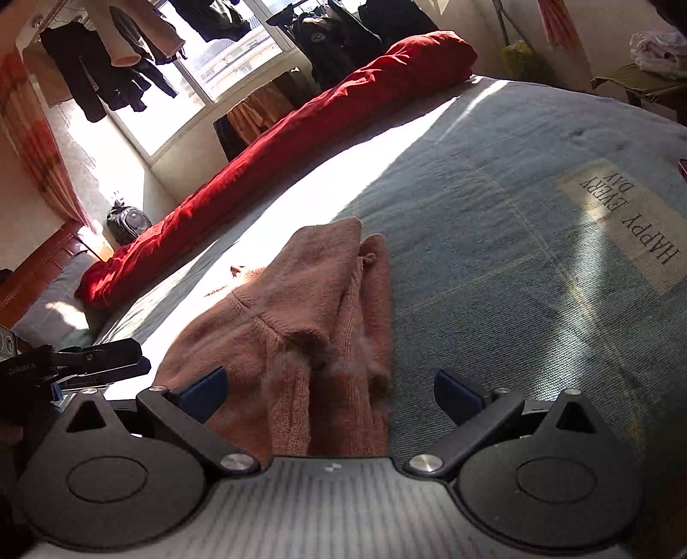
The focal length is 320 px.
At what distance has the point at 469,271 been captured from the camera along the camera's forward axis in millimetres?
221

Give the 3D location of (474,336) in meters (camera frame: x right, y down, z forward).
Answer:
(0.087, 0.025, 0.181)

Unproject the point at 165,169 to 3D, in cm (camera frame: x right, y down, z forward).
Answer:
(-150.1, -113.0, 241.6)

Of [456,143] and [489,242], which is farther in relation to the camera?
[456,143]

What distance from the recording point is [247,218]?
2.474 ft

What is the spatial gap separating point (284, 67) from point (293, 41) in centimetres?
77.6

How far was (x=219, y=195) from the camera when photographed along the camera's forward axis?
0.869 metres

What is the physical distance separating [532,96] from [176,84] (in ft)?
8.881

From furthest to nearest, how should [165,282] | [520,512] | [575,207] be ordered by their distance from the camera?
1. [165,282]
2. [575,207]
3. [520,512]

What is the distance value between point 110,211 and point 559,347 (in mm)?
2466

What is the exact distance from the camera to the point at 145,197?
7.362ft

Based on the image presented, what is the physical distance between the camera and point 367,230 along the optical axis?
0.344 meters

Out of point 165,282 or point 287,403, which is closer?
point 287,403

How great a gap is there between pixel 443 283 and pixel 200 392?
184mm

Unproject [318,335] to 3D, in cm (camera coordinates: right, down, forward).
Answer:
(-0.8, 2.2, 17.6)

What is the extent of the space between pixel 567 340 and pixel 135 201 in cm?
272.3

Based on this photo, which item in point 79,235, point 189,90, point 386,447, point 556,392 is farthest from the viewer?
point 189,90

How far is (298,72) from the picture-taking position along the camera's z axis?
5.376 ft

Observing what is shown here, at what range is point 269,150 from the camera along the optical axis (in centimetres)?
80.8

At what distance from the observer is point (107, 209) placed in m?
1.815

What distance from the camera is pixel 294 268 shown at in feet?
0.864

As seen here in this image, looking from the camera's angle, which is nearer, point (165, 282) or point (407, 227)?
point (407, 227)

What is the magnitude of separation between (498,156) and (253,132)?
1.770 metres
